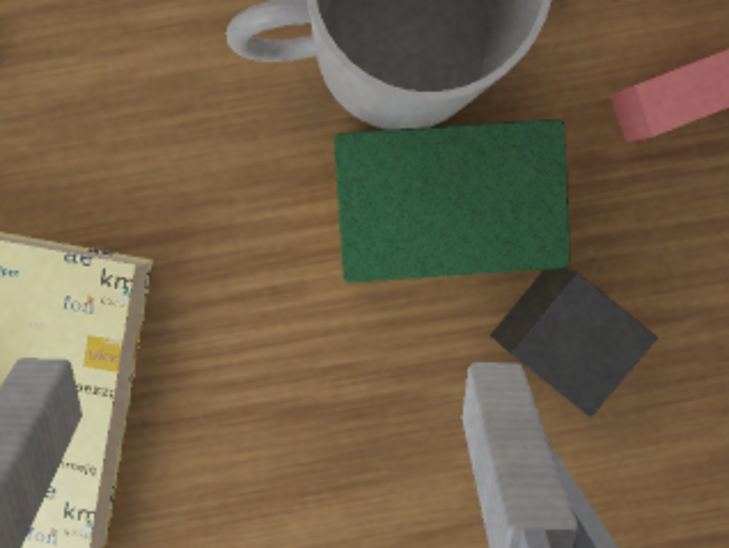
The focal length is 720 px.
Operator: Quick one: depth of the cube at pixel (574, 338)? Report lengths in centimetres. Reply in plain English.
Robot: I'd estimate 33.9 centimetres.
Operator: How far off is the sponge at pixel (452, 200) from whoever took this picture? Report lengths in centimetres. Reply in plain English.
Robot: It's about 35.0 centimetres away.
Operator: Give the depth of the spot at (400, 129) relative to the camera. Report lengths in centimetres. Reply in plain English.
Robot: The depth is 34.6 centimetres.
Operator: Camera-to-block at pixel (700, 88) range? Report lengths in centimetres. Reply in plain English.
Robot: The depth is 34.6 centimetres.
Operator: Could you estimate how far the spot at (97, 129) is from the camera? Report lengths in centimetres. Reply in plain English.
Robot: Close to 37.1 centimetres.
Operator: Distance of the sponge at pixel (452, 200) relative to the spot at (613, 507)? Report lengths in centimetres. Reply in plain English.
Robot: My estimate is 19.5 centimetres.
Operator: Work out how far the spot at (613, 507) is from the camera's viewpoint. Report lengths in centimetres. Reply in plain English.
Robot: Depth: 39.9 centimetres.
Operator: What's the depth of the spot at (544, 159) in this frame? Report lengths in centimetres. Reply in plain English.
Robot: Maybe 34.9 centimetres.
